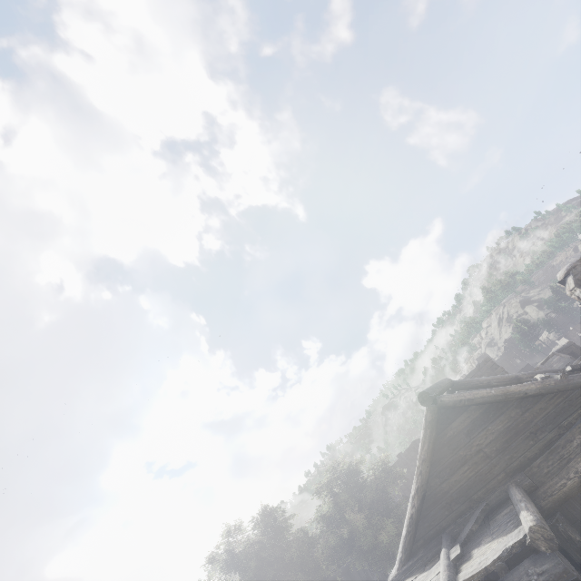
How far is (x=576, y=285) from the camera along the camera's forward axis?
397 inches

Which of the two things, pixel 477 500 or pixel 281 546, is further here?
pixel 281 546

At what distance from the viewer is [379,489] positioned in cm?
2461

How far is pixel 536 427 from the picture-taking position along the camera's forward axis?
7.54 m

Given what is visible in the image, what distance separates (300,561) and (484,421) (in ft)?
91.6

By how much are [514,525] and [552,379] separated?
12.0ft

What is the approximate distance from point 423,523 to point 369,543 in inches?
618

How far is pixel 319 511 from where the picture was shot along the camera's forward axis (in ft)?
86.1

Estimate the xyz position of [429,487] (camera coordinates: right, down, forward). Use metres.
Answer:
(4.05, 5.73, 8.44)

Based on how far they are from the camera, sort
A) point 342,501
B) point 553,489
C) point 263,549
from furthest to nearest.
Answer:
point 263,549, point 342,501, point 553,489

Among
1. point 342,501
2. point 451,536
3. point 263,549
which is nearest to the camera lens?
point 451,536

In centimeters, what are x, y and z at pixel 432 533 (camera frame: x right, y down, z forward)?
(400, 683, 817)

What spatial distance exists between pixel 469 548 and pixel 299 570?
26.8 meters

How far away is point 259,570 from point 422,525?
25.8m

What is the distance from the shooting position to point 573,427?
23.5 ft

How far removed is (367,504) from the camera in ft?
76.9

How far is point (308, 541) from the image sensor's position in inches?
1075

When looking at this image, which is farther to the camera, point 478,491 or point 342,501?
point 342,501

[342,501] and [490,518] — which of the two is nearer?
[490,518]

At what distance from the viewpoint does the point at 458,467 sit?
8195 millimetres

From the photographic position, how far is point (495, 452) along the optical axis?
25.8 feet

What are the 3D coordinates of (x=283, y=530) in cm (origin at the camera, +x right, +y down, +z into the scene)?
(-68, 2394, 2897)

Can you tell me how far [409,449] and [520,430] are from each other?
212ft
